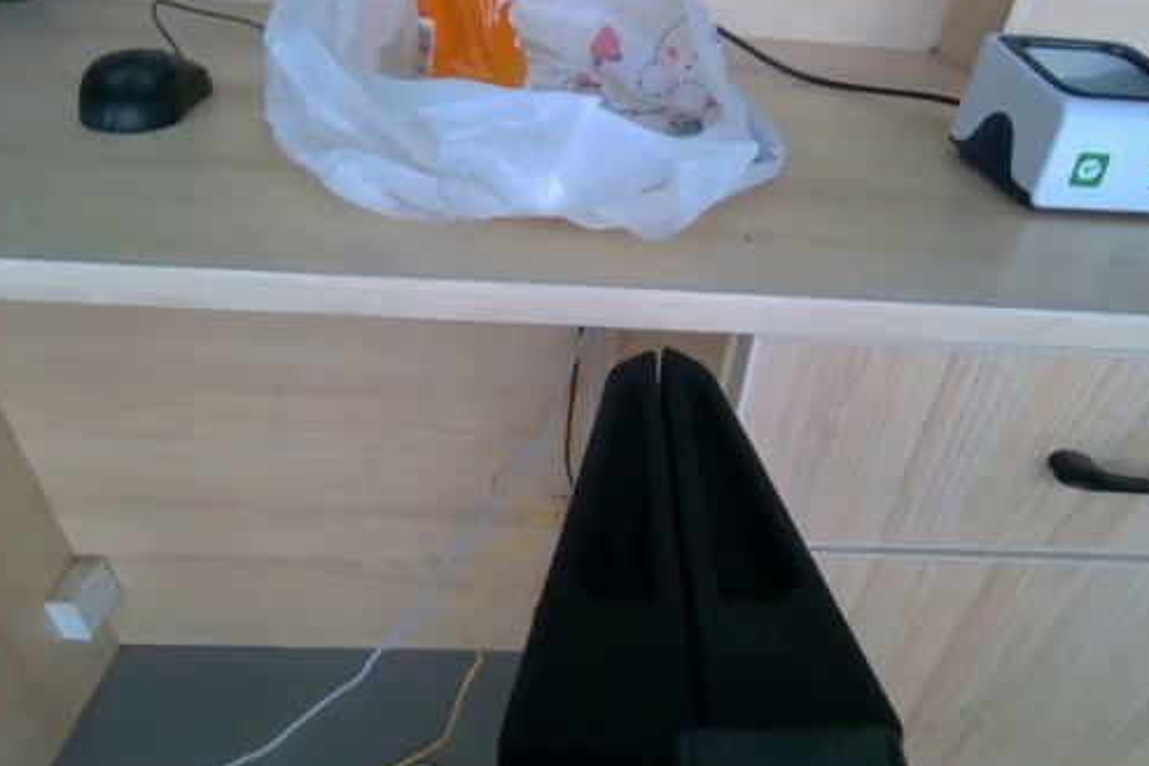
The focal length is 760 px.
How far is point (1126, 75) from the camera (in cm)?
41.8
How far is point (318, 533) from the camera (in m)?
1.042
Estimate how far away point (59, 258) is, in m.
0.298
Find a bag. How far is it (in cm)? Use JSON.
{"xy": [524, 113], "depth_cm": 25.5}
